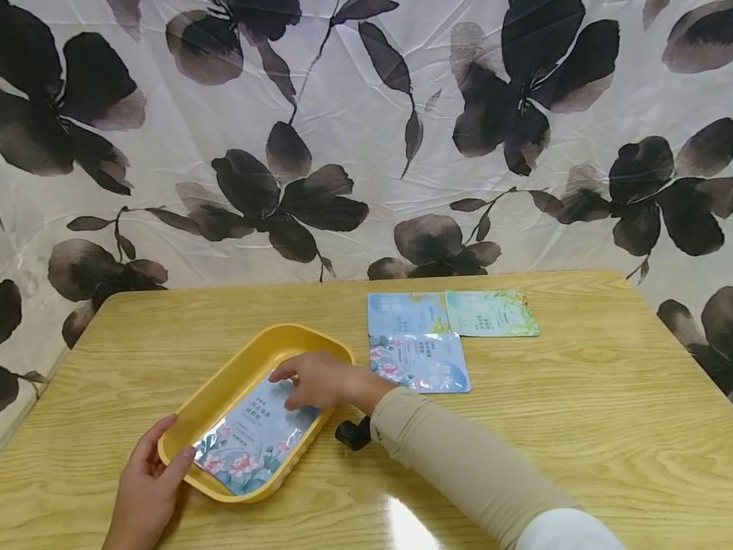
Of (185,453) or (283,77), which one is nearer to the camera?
(185,453)

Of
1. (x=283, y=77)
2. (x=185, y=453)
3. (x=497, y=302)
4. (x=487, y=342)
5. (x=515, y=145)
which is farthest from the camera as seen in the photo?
(x=497, y=302)

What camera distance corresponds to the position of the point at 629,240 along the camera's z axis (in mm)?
663

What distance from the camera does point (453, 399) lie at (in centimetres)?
53.5

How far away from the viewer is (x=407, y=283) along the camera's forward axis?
719 millimetres

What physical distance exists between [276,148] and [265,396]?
0.393 m

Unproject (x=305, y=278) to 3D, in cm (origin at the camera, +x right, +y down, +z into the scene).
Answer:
(-11.9, 0.7, 72.4)

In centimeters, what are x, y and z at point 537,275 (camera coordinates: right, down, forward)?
(34.3, 0.1, 73.4)

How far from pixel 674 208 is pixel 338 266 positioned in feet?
1.873

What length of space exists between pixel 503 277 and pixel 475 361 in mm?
233

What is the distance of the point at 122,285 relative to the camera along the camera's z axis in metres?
0.718

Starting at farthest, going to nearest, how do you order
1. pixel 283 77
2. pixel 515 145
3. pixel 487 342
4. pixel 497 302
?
pixel 497 302, pixel 487 342, pixel 515 145, pixel 283 77

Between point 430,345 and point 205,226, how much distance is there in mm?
433

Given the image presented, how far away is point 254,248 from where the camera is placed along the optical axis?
668 mm

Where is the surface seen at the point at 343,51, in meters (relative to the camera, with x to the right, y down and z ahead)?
(-0.028, -0.298, 0.446)

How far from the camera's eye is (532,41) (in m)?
0.457

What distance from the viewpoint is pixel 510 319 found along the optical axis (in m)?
0.638

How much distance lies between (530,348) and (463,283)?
0.602ft

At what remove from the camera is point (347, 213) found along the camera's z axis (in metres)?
0.618

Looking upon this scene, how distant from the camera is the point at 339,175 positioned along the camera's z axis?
0.568 metres

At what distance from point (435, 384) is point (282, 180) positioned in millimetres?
415

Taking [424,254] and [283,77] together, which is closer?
[283,77]

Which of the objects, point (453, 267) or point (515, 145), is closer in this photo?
point (515, 145)
